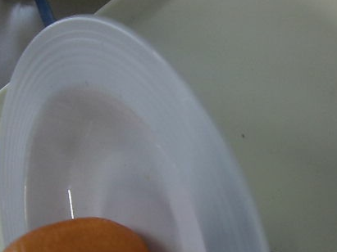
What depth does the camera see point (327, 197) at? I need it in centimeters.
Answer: 16 centimeters
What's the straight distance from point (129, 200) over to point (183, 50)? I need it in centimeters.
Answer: 8 centimeters
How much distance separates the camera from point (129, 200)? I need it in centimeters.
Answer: 20 centimeters
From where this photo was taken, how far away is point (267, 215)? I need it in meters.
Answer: 0.18 meters
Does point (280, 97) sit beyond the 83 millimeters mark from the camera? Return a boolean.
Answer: True
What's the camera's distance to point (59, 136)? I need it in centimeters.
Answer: 21 centimeters
